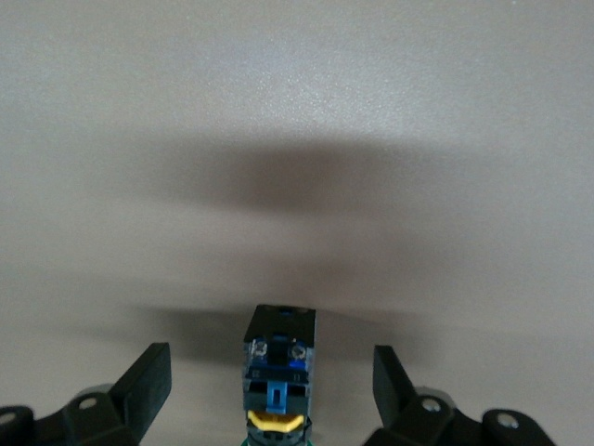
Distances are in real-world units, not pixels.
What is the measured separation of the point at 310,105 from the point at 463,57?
66 mm

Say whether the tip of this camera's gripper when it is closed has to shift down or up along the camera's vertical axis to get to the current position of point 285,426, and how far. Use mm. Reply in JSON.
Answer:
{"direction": "down", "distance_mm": 25}

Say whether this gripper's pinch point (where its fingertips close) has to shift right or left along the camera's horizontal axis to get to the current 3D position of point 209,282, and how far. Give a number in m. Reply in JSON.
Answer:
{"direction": "left", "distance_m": 0.034}

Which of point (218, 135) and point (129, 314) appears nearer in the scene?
point (218, 135)

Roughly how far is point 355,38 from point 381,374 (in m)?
0.134

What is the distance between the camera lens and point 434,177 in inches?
6.27

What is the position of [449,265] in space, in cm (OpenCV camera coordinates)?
(7.0, 1.9, 16.8)

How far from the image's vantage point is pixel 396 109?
0.504ft

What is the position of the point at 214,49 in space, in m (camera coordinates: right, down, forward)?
(-0.036, -0.075, 0.153)

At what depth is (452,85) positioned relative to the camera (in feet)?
0.493

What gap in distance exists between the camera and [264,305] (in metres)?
0.178

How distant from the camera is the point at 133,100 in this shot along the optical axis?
0.525 ft

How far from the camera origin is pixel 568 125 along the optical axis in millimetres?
151

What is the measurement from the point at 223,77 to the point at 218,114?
16 millimetres

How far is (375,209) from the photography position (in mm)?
164

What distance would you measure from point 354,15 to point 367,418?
0.194 metres

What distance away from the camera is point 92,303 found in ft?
0.605

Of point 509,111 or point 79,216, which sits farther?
point 79,216

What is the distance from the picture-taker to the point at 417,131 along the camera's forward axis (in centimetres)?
15.5

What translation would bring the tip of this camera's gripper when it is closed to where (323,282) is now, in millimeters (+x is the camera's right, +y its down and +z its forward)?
(22, -32, 10)

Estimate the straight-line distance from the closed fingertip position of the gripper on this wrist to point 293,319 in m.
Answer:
0.018

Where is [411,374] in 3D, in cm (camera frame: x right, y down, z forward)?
(5.7, 7.7, 18.2)

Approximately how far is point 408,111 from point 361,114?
0.020m

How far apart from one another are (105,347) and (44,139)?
0.358ft
